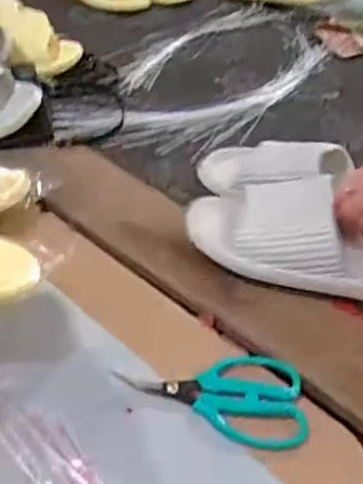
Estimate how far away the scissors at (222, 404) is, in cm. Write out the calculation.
Opposite edges: (113, 373), (300, 374)
Physical span across the line of sight ~ 14.4 cm
Span in pixels = sqrt((300 - 113)**2 + (374 - 373)**2) = 187 px
Focal length ~ 640 px
Distance from the camera = focal length * physical span / span in pixels = 640 * 14.4 / 187 = 49.3 cm
